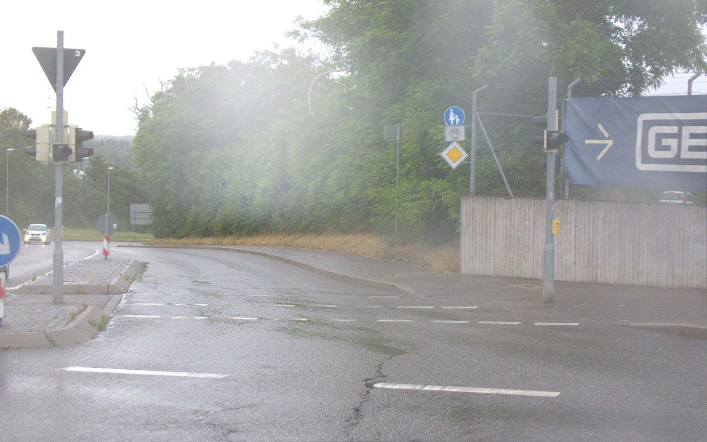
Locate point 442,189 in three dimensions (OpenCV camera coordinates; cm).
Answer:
(210, -61, 2912)

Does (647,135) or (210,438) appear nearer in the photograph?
(210,438)

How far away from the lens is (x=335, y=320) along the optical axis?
16.8 m

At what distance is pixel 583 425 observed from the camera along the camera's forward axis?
8904 mm

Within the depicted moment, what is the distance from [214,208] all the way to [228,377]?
6481 centimetres

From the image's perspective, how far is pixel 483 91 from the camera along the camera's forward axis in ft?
95.6

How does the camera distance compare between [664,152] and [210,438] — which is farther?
[664,152]

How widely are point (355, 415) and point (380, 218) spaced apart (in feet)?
101

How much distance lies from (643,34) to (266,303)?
1173 cm

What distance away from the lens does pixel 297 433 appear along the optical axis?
8.54 m

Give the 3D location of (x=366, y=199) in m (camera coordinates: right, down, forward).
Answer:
(0.54, -0.58, 42.71)

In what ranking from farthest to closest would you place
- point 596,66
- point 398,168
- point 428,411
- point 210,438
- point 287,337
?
point 398,168
point 596,66
point 287,337
point 428,411
point 210,438

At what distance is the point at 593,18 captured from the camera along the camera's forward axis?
86.1 feet

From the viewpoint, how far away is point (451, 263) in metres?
26.7

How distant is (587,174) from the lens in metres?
21.9

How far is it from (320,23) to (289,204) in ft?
47.1

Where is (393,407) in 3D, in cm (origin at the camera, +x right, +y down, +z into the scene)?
(31, 142, 941)

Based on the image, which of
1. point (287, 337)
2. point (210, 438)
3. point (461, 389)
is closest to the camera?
point (210, 438)

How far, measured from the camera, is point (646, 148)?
21.0 meters

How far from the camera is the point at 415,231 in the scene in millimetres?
33860

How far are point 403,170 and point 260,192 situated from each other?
91.0 ft

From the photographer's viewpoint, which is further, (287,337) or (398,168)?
(398,168)

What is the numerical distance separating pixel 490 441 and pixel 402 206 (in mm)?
26030
